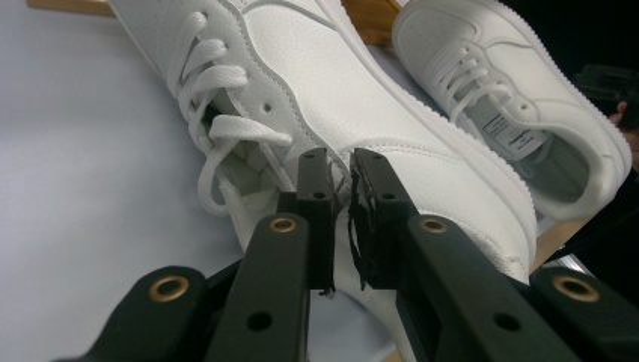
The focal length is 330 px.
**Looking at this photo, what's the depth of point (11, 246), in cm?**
Close to 13.0 cm.

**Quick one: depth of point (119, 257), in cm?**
Roughly 14.4 cm from the viewpoint.

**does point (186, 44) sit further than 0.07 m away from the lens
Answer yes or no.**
yes

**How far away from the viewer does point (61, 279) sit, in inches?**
Estimated at 5.1 in.

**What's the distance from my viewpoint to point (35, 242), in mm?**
135 mm or so.

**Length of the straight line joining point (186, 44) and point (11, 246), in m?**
About 0.113 m apart.

